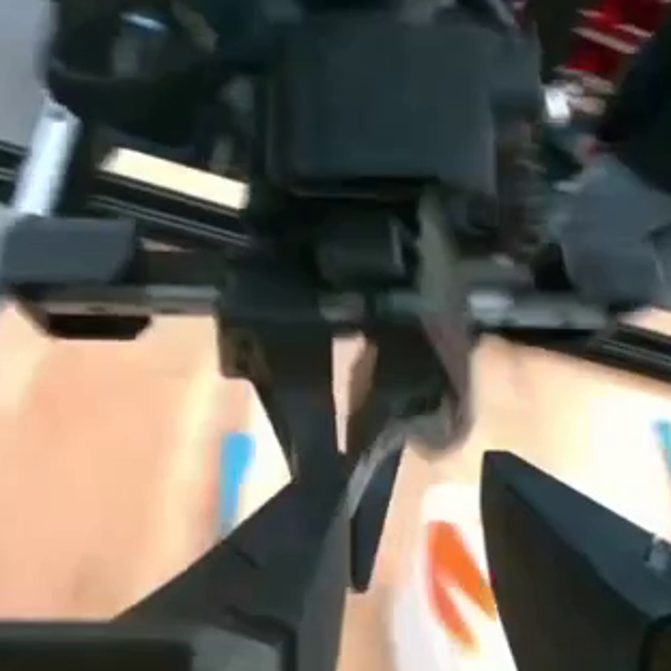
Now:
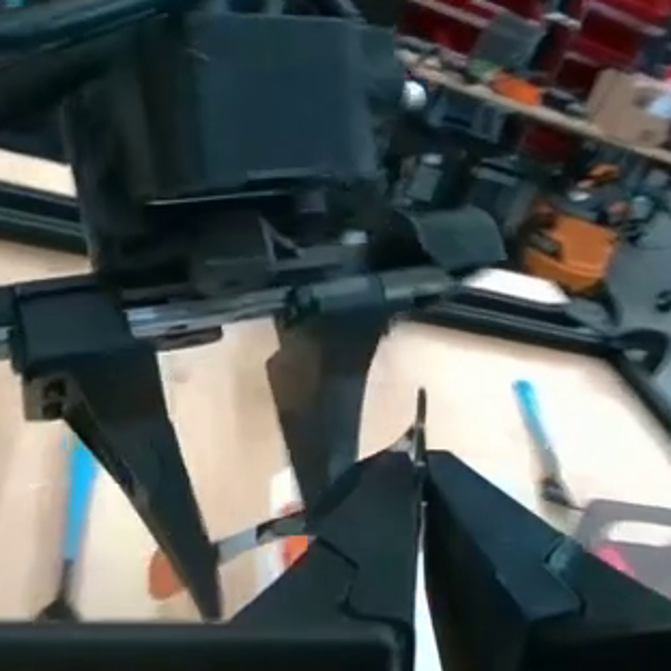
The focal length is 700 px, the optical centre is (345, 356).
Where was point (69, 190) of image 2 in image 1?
[236, 201]
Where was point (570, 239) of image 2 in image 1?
out of view
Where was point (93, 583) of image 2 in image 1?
hidden
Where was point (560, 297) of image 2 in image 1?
out of view
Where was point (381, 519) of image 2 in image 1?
on the gripper
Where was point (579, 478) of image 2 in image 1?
out of view
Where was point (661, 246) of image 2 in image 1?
out of view
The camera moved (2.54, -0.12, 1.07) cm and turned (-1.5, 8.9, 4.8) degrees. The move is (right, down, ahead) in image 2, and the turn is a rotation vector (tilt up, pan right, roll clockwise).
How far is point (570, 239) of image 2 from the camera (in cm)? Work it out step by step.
Match in image 1: out of view, so can't triangulate
Depth ≈ 306.9 cm
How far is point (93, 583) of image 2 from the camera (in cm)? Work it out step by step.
Match in image 1: hidden, so can't triangulate
Depth ≈ 34.9 cm
